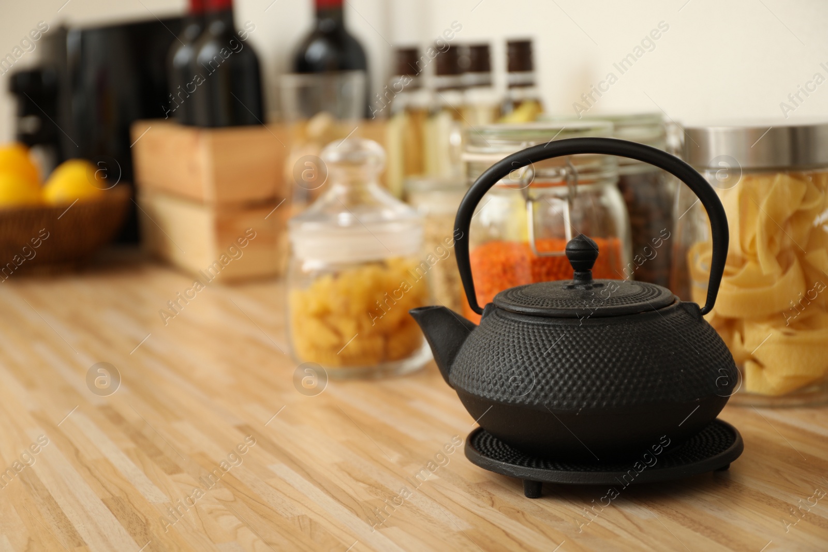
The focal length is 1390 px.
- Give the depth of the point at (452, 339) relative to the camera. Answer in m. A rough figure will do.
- 0.79 metres from the camera.
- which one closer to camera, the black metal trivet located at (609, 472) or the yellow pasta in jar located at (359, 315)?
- The black metal trivet is closest.
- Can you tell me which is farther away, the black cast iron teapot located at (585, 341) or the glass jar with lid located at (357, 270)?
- That would be the glass jar with lid.
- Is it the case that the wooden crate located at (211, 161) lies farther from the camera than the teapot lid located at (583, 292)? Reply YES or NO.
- YES.
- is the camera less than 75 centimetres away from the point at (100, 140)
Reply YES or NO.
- NO.
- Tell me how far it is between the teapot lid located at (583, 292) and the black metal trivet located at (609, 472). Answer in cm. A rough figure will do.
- Looks like 10 centimetres.
